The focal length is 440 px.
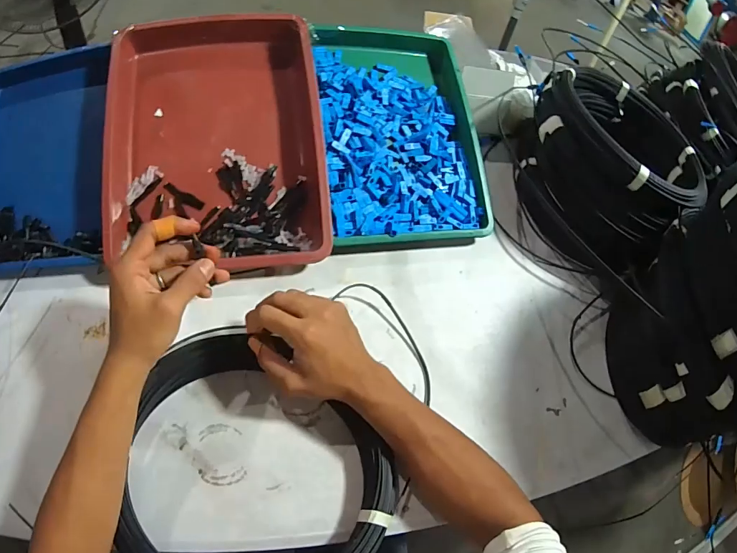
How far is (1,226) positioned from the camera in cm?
42.9

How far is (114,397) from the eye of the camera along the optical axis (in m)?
0.299

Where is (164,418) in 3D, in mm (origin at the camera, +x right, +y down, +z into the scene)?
(-205, 148, 402)

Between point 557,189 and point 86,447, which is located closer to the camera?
point 86,447

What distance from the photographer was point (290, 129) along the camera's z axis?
1.809 ft

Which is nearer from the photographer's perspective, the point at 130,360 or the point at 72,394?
the point at 130,360

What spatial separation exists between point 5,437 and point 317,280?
417mm

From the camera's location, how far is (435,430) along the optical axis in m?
0.389

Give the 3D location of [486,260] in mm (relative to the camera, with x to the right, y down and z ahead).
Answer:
(163, -21, 591)

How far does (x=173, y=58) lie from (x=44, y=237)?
30.5 centimetres

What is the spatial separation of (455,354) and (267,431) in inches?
9.28

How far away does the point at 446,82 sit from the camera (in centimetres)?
61.4

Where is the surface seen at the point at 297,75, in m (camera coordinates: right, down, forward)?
(-0.088, -0.280, 0.563)

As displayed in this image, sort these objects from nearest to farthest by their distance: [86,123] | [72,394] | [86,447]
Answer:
[86,447], [72,394], [86,123]

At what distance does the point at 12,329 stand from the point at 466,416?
1.828 ft

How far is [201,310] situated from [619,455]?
0.562 metres

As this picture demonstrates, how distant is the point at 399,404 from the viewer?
15.62 inches

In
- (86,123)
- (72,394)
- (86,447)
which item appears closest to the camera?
(86,447)

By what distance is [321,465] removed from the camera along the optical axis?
0.422m

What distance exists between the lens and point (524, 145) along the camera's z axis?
65.0 centimetres

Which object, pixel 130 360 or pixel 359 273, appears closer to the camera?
pixel 130 360

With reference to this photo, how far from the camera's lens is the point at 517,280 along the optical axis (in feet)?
1.929

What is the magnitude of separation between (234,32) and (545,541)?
0.716 meters
